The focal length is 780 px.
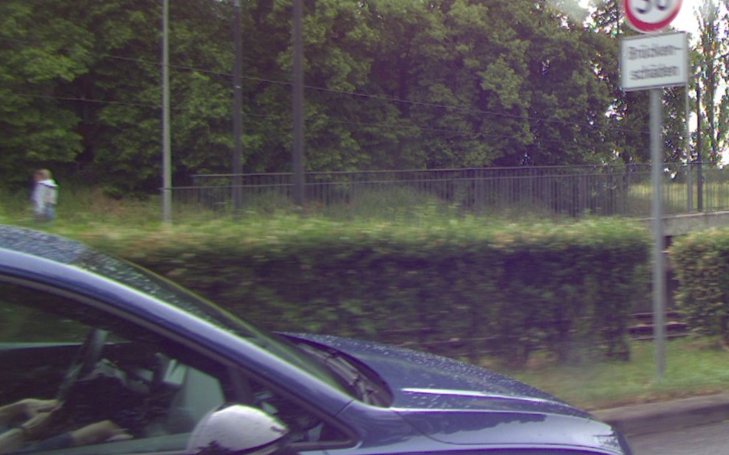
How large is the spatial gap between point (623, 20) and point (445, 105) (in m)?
34.0

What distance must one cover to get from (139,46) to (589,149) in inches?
929

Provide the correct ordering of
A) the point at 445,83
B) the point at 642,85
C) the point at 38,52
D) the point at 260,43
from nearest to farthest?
the point at 642,85
the point at 38,52
the point at 260,43
the point at 445,83

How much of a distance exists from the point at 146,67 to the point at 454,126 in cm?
1483

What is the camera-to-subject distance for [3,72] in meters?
31.4

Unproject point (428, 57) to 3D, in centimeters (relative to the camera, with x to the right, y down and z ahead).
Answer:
(349, -881, 4173)

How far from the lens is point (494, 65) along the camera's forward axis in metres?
39.9

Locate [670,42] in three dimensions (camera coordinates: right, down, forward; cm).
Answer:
(254, -149, 611)

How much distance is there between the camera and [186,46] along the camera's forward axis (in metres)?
34.9

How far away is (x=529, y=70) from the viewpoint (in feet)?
141

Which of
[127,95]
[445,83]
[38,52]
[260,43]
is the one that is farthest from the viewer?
[445,83]

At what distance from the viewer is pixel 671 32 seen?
20.0 ft

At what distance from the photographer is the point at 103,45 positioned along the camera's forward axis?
112 ft

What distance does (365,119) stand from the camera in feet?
129

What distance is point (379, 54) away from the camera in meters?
44.1

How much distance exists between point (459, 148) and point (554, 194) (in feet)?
21.1

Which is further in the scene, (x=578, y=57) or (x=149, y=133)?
(x=578, y=57)

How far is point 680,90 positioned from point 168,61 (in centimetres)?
3097

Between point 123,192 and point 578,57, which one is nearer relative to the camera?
point 123,192

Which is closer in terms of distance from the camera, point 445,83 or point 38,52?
point 38,52

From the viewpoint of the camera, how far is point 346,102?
38430 mm

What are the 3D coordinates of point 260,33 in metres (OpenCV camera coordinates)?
(-4.65, -8.67, 37.47)

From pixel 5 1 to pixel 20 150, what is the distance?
533 cm
